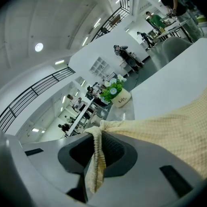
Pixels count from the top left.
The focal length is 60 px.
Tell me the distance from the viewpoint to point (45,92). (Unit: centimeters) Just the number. 227.3
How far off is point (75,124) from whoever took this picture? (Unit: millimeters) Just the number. 1345
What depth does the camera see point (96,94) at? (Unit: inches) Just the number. 106.1
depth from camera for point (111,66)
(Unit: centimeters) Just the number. 312.8
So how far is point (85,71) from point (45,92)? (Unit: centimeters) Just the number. 280.0
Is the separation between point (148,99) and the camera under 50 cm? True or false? true
